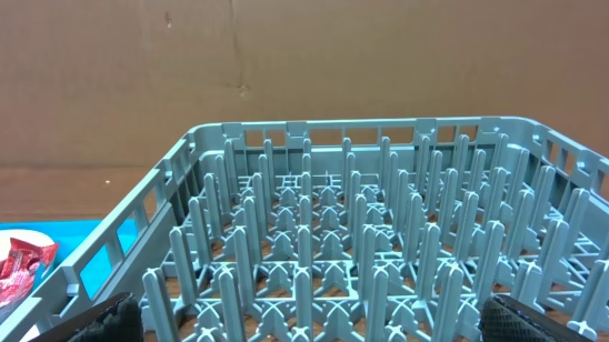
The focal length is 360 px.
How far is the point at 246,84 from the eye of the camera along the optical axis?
592 mm

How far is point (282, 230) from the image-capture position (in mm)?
437

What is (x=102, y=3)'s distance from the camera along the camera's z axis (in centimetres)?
55.5

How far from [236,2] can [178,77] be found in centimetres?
15.1

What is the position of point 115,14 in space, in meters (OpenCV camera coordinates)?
(-0.290, -0.239, 0.560)

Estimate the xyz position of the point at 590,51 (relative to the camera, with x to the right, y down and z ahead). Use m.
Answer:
(0.441, -0.184, 0.545)

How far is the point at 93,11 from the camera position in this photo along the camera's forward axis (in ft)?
1.838

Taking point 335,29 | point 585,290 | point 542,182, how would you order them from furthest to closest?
point 335,29 → point 542,182 → point 585,290

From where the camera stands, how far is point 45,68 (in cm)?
60.2

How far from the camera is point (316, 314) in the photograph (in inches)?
12.02

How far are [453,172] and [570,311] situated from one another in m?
0.173

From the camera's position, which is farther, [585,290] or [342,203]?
[342,203]

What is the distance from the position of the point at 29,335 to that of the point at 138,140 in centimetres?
46.9

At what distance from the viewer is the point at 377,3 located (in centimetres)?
53.6

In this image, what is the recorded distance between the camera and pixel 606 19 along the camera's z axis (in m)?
0.527

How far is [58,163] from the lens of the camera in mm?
676

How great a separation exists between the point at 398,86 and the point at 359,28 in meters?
0.109

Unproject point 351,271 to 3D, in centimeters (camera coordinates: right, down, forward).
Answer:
(4.8, 10.1, 35.8)

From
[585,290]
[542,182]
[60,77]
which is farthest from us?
[60,77]

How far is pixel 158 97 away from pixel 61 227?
0.252 m

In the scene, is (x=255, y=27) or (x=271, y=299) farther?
(x=255, y=27)

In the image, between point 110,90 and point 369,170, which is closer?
point 369,170

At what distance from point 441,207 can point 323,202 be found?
15.2 centimetres
